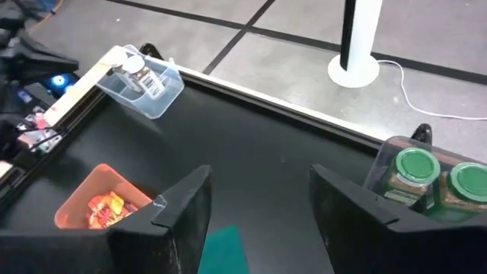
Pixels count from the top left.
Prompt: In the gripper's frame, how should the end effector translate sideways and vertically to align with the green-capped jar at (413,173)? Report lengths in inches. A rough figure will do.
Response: 7 inches right, 3 inches down

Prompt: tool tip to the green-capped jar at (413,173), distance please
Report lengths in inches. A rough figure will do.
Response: 10 inches

